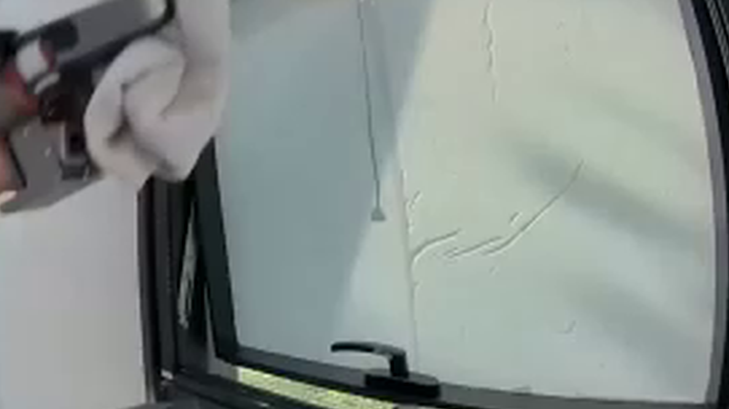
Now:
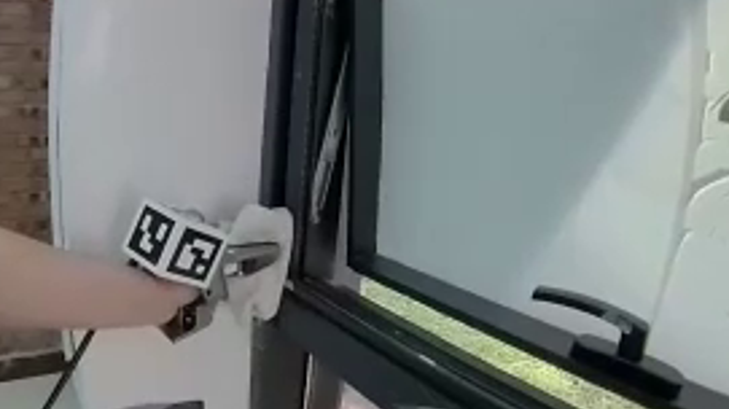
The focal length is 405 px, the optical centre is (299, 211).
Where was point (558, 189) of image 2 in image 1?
[336, 273]
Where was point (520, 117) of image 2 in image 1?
[306, 230]
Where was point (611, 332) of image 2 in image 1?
[383, 361]
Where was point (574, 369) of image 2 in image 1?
[371, 394]
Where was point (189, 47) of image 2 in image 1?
[77, 207]
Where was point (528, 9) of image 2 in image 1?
[300, 159]
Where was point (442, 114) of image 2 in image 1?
[261, 234]
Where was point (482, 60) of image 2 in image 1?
[278, 195]
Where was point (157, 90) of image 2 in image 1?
[56, 239]
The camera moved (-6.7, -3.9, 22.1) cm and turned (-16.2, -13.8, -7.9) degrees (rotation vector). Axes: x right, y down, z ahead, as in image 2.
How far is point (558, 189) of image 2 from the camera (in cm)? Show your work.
Match in image 1: (336, 273)
Lens distortion: too large to triangulate
Depth ≈ 39.5 cm
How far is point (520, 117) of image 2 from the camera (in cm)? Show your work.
Match in image 1: (306, 230)
Lens distortion: too large to triangulate
Depth ≈ 41.6 cm
